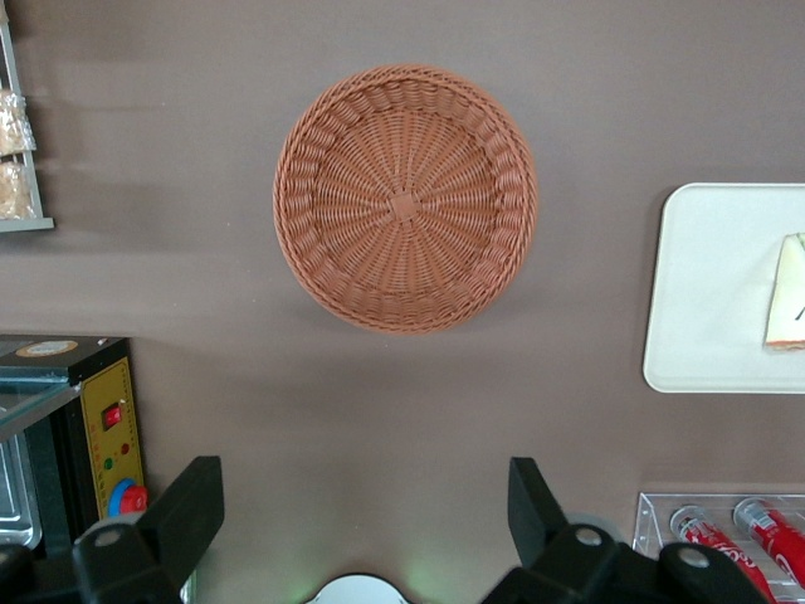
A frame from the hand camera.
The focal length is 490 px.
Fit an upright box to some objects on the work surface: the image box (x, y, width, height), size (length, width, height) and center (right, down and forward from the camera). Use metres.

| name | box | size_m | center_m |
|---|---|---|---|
| round wicker basket | [274, 64, 263, 269] | [0.286, 0.285, 0.049] | [0.002, -0.111, 0.569] |

